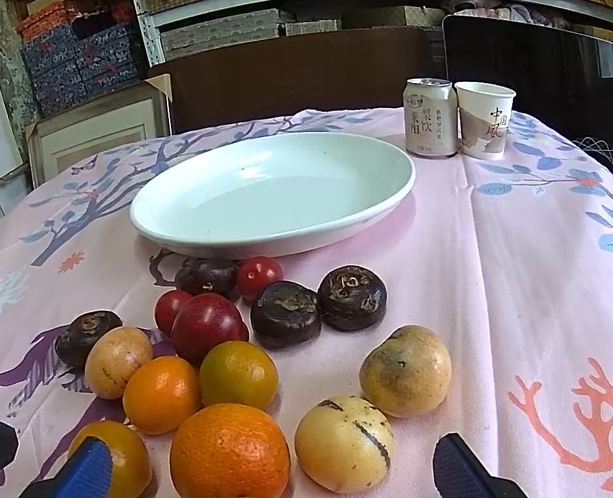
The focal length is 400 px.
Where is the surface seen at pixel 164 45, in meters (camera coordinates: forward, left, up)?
(1.208, 0.466, 0.734)

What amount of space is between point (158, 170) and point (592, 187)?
0.535m

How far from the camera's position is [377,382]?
0.527 ft

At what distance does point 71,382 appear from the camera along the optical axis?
21.2cm

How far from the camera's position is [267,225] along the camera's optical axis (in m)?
0.335

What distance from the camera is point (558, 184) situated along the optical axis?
35.3cm

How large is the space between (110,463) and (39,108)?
180.7 centimetres

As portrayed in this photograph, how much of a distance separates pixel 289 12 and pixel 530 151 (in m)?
1.076

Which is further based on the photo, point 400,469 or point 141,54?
point 141,54

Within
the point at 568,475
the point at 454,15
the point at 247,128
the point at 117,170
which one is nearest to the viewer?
the point at 568,475

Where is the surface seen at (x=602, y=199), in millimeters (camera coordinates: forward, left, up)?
(311, -287, 63)

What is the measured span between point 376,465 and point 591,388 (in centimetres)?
12.8

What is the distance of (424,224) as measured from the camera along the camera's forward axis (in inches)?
12.66

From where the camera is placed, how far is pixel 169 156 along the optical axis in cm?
58.1

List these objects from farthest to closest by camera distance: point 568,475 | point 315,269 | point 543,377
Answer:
point 315,269 → point 543,377 → point 568,475

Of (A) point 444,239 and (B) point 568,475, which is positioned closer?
(B) point 568,475

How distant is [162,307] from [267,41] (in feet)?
3.783

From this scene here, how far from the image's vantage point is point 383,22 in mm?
1140

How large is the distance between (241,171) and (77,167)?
43.7 centimetres

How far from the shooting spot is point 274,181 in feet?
1.386

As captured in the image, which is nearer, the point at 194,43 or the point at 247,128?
the point at 247,128

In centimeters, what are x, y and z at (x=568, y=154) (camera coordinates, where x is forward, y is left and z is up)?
(42.3, -33.2, 13.7)

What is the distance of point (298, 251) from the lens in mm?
277
